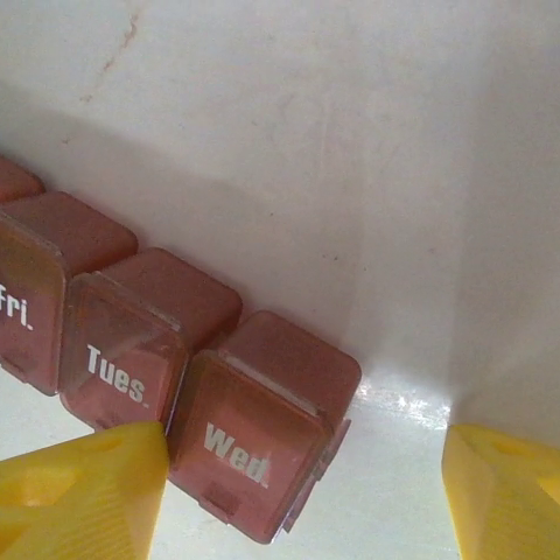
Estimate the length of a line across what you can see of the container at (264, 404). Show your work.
True size ≈ 4.1 cm
Edges: (203, 507), (308, 332)
Size in the image = sqrt((308 - 203)^2 + (507 - 332)^2) = 204 px
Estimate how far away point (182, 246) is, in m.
0.104
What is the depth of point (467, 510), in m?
0.082
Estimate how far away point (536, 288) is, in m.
0.079
